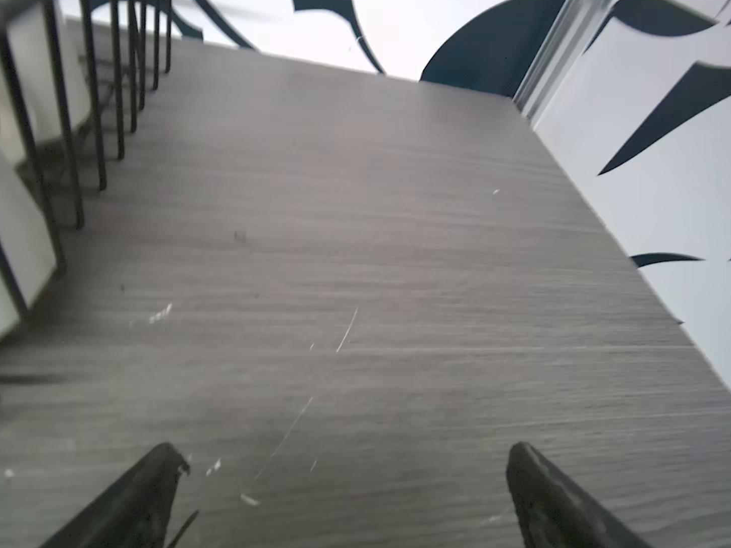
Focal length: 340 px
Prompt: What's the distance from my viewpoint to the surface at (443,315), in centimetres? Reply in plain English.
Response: Roughly 20.2cm from the viewpoint.

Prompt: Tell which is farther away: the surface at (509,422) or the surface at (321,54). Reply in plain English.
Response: The surface at (321,54) is further.

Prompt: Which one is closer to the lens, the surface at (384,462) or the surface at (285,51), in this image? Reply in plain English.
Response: That would be the surface at (384,462).

